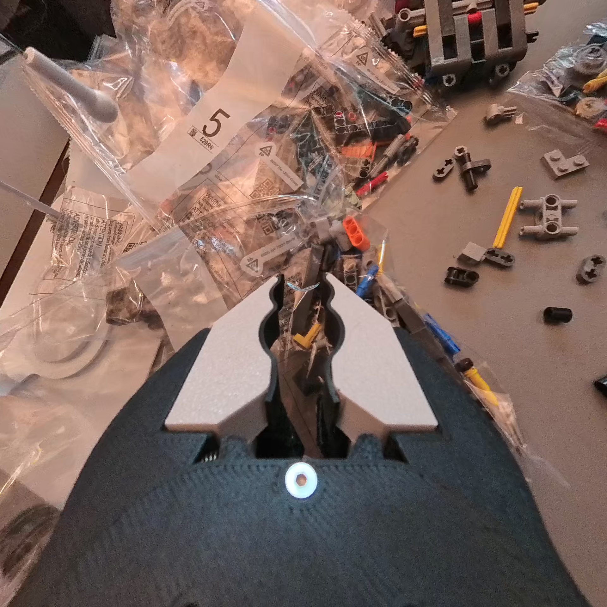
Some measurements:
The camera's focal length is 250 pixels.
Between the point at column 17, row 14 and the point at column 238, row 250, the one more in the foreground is the point at column 238, row 250.
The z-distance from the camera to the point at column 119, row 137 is eighteen centimetres.
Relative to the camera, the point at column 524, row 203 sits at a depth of fourteen centimetres.
